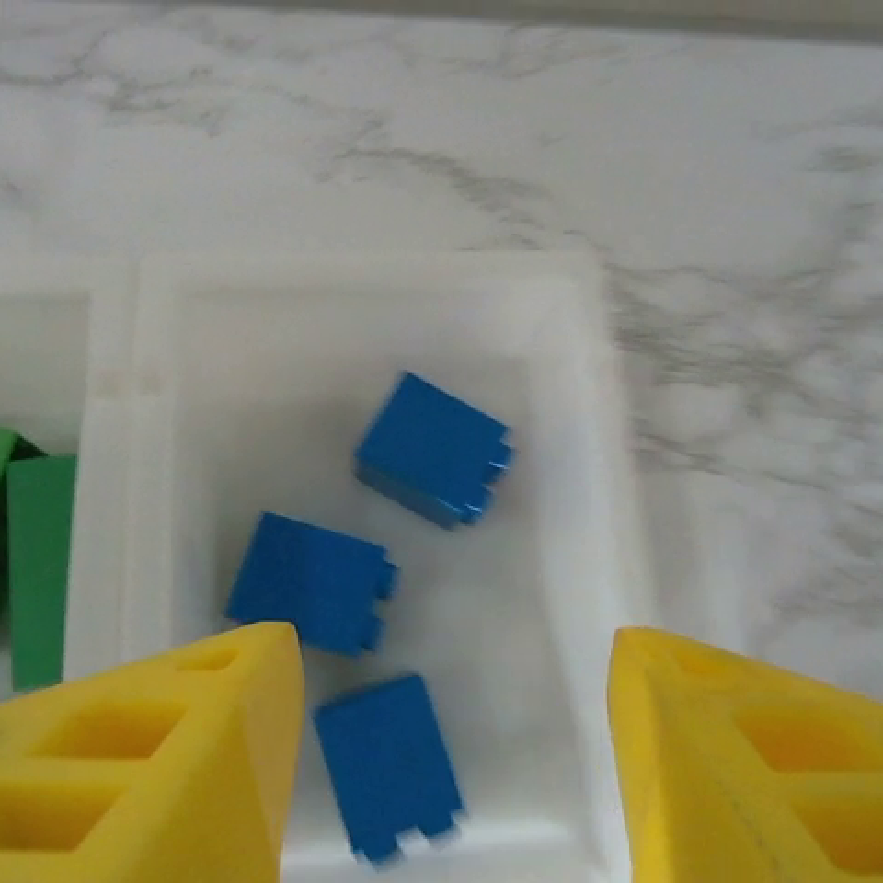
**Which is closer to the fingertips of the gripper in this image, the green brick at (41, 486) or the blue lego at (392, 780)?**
The blue lego

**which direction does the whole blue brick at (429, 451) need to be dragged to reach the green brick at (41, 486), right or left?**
Left

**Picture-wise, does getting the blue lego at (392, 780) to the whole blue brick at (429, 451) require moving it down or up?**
Up

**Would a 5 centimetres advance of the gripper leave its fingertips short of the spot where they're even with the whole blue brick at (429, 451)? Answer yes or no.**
Yes

